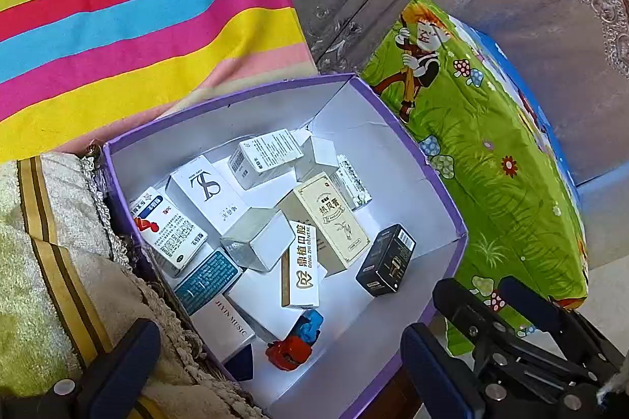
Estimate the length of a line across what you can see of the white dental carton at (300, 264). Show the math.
Actual size ≈ 7.7 cm
Endpoints: (300, 223), (300, 307)
Size in the image = 307 − 223 = 84 px
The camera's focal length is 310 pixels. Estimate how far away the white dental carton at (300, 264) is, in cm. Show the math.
Distance = focal length × actual size ÷ size in the image = 310 × 7.7 ÷ 84 = 28.4 cm
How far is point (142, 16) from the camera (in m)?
0.218
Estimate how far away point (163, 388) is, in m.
0.090
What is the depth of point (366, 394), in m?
0.194
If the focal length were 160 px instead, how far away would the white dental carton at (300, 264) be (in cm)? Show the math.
Distance = focal length × actual size ÷ size in the image = 160 × 7.7 ÷ 84 = 14.7 cm
